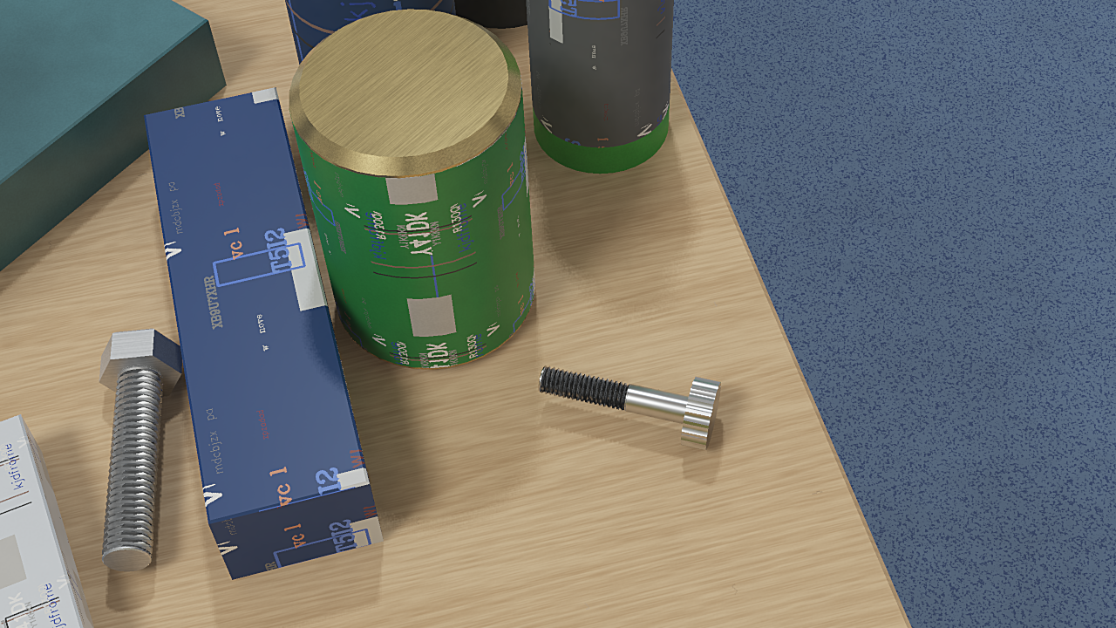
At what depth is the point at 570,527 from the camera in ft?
1.674

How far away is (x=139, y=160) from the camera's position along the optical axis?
61.7 cm

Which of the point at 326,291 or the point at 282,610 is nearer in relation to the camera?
the point at 282,610

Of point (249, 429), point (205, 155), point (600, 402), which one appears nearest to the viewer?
point (249, 429)

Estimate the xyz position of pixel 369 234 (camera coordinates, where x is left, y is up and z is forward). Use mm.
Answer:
(60, 25, 489)

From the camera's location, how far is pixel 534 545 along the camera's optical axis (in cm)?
50.6

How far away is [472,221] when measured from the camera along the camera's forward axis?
19.30 inches

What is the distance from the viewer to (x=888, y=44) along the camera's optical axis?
5.706 feet

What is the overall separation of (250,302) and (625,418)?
5.32 inches

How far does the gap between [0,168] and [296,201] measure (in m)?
0.113

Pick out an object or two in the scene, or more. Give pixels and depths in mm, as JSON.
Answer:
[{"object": "can", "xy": [418, 184], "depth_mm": 468}]

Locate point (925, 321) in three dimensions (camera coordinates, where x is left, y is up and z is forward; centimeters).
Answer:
(-36.0, -0.7, 150.3)

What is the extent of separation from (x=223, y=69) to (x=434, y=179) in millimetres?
216

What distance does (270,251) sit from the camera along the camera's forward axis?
21.10 inches

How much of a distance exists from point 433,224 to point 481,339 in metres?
0.068

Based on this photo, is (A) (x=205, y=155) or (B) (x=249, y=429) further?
(A) (x=205, y=155)

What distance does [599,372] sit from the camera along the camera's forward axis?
0.547m

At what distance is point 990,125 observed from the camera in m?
1.659
